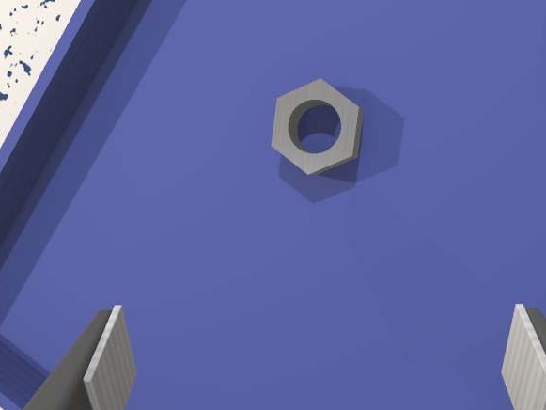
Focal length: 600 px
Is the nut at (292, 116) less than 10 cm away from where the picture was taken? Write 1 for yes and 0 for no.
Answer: 0
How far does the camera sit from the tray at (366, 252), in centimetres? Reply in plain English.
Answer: Somewhere near 19.5 cm.
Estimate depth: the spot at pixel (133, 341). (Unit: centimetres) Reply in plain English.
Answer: It's 21.7 cm away.
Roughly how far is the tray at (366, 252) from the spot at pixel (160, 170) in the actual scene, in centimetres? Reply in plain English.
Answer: Around 7.7 cm.
